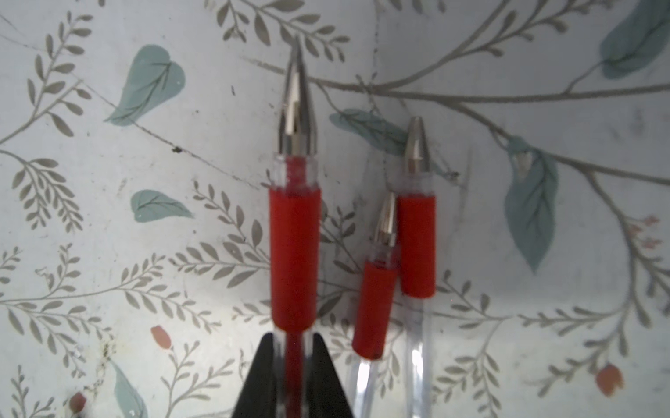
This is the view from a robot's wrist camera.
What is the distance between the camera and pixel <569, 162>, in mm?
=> 99 millimeters.
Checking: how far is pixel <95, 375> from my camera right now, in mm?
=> 113 millimeters.
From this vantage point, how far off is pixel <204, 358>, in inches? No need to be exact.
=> 4 inches.
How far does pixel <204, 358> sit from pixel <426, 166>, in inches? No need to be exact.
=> 4 inches.
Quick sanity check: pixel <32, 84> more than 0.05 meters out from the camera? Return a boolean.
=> True
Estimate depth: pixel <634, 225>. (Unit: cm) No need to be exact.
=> 10 centimeters.
